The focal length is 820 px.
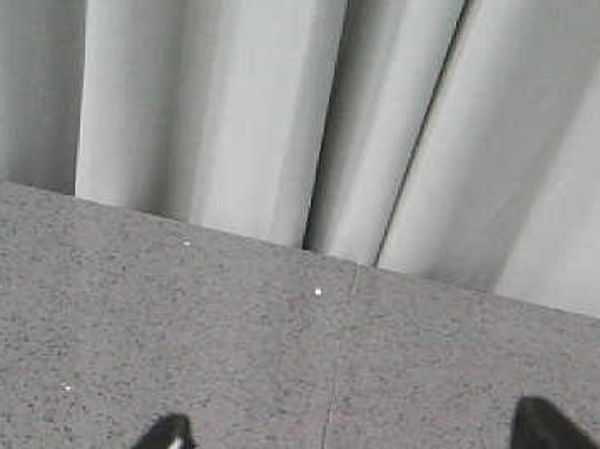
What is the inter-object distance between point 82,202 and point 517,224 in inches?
13.90

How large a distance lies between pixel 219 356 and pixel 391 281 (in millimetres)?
169

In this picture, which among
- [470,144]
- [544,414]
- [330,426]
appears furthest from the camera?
[470,144]

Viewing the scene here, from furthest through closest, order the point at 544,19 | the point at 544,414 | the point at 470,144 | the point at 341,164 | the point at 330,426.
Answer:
the point at 341,164
the point at 470,144
the point at 544,19
the point at 330,426
the point at 544,414

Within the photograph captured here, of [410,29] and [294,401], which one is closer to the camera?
[294,401]

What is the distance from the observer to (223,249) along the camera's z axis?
645 mm

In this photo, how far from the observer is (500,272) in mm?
706

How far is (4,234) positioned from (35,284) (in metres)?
0.063

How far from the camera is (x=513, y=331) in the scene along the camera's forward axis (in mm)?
619

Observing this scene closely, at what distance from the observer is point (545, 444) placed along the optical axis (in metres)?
0.096

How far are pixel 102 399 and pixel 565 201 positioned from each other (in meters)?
0.388

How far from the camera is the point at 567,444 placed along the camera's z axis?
0.312ft

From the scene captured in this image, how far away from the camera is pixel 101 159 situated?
65.3 cm

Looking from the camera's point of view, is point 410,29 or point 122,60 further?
point 122,60

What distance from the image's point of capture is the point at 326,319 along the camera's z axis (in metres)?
0.593

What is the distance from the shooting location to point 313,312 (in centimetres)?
59.6

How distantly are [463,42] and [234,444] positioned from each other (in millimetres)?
306

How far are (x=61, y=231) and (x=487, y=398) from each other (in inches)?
13.14

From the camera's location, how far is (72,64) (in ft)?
2.144

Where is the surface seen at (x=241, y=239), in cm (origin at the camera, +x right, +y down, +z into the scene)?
(-4.7, 1.2, 66.1)

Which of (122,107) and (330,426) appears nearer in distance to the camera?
(330,426)

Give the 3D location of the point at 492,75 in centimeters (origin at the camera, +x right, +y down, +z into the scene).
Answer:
(13.3, -10.3, 56.6)

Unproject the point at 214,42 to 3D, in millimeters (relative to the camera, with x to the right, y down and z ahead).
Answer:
(-63, -135, 618)
